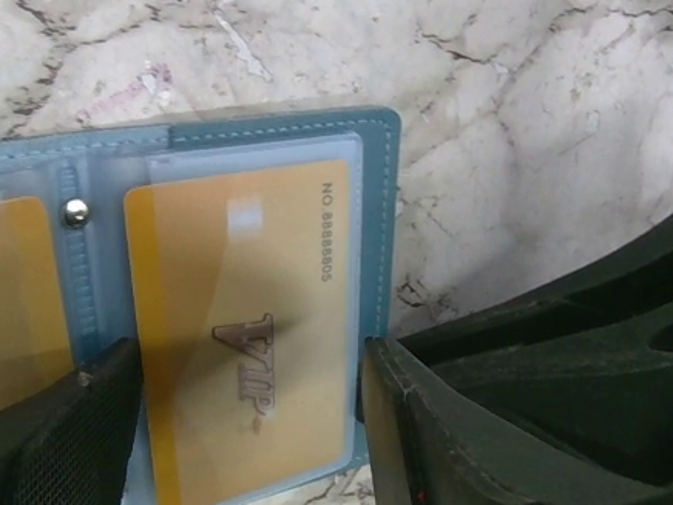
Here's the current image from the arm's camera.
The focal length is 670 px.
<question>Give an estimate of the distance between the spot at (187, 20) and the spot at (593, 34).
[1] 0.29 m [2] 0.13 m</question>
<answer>[2] 0.13 m</answer>
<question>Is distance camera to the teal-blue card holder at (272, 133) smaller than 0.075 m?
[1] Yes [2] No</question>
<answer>[2] No</answer>
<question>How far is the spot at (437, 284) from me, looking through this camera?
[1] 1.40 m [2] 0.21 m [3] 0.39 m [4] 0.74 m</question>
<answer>[2] 0.21 m</answer>
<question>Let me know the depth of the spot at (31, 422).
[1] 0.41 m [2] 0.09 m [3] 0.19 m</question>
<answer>[2] 0.09 m</answer>
